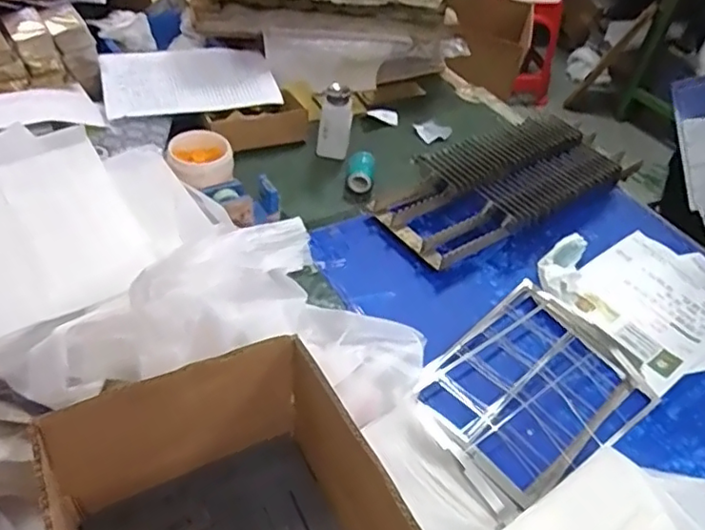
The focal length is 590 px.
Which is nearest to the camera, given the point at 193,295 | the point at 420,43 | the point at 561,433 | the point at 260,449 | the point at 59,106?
the point at 193,295

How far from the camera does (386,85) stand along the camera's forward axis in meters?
1.307

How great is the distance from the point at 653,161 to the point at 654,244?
1.865 meters

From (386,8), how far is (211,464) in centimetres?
90.8

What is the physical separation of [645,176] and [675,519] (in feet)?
7.217

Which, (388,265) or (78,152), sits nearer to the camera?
(78,152)

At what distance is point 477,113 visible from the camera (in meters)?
1.268

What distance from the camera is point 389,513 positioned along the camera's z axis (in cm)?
59.6

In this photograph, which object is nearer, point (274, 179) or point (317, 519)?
point (317, 519)

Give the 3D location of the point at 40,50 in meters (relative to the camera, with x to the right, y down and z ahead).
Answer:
(-0.523, -0.359, 0.996)

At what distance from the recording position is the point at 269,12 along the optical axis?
112.0 cm

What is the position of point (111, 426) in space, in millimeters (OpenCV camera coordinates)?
(-205, 137, 505)

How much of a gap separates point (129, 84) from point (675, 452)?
1019 millimetres

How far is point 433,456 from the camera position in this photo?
670 mm

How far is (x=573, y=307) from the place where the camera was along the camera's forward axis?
2.854 feet

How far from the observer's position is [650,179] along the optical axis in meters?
2.545

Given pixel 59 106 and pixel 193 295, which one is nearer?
pixel 193 295

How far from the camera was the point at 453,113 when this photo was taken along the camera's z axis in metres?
1.273

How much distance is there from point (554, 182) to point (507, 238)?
147 millimetres

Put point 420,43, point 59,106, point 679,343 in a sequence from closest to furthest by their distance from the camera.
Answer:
point 679,343 < point 59,106 < point 420,43

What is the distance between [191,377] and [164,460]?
128 mm

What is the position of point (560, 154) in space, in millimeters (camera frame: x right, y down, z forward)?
(372, -197, 1061)

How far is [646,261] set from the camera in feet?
3.115
